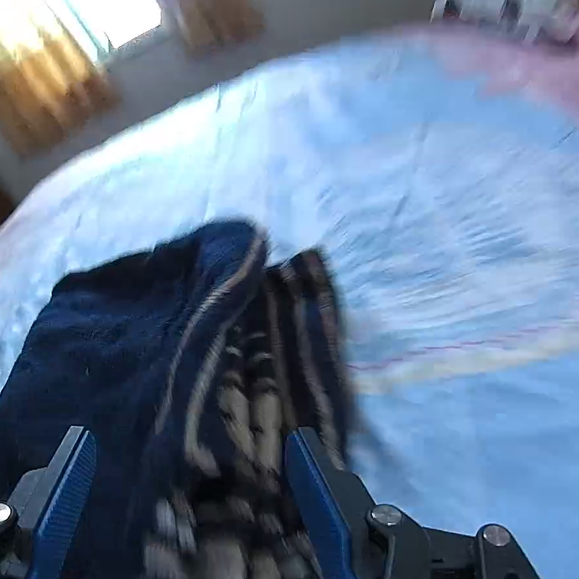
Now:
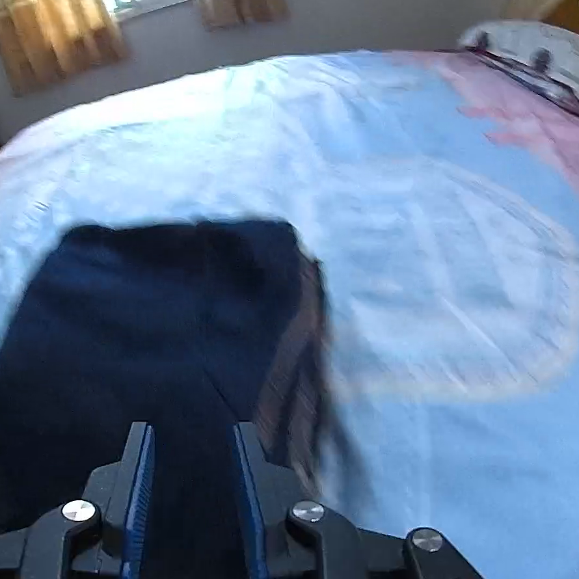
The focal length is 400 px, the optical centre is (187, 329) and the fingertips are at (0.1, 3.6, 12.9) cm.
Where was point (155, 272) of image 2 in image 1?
[133, 300]
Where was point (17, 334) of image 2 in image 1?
[12, 382]
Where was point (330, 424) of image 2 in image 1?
[358, 422]
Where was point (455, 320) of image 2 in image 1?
[478, 281]
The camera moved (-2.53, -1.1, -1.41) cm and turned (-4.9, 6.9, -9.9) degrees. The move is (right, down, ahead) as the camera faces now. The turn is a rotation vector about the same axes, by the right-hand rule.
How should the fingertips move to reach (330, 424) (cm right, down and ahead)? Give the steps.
Same point in image 1: (358, 422)
Lens distortion: significant, but it mostly cancels in the depth
Corrected for the turn = (358, 422) rotated by (4.9, -6.9, 9.9) degrees = (287, 406)
Parallax in x = 287 - 330 = -43 px
Pixels from centre = 287 - 187 = 100 px
Depth = (focal length · move right - pixels from centre · move ahead) / parallax = (400 · (-2.53) - 100 · (-1.41)) / (-43) = (-1012 - (-141)) / (-43) = -871 / (-43) = 20.3 cm
Right of the camera ≈ 7.7 cm
Down from the camera ≈ 5.1 cm
From the fingertips = (right, down, depth) - fingertips = (7.7, 5.1, 20.3) - (0.1, 3.6, 12.9) = (7.6, 1.5, 7.4) cm
Between the fingers? no
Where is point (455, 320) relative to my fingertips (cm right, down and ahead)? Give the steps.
Same point in image 1: (478, 281)
Lens distortion: too large to triangulate
Estimated depth ≈ 22.3 cm
Right of the camera ≈ 17.9 cm
Down from the camera ≈ -0.6 cm
From the fingertips = (right, down, depth) - fingertips = (17.9, -0.6, 22.3) - (0.1, 3.6, 12.9) = (17.8, -4.2, 9.4) cm
Between the fingers? no
